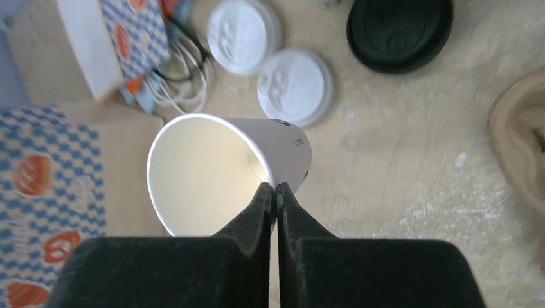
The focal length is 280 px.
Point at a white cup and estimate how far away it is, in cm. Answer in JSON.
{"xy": [216, 155], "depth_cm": 19.8}
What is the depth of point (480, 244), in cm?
27.7
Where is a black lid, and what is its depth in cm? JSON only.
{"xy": [398, 29], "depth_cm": 23.6}
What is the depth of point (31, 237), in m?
0.348
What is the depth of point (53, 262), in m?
0.377
